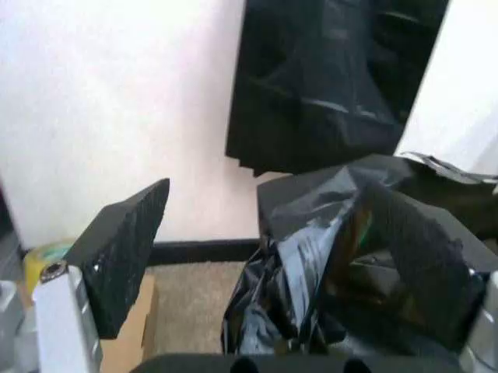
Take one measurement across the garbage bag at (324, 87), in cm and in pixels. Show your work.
Physical size ~ 31.3 cm
Endpoints: (234, 87), (417, 87)
Size in pixels = 417 - 234 = 183 px
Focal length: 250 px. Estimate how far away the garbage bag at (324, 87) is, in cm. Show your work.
Distance from the camera = focal length * physical size / size in pixels = 250 * 31.3 / 183 = 42.8 cm
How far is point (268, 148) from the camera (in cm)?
46.7
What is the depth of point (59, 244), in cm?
51.0
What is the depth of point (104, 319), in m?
0.076
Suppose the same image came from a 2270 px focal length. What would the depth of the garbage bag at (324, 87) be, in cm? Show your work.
Distance from the camera = focal length * physical size / size in pixels = 2270 * 31.3 / 183 = 388.3 cm
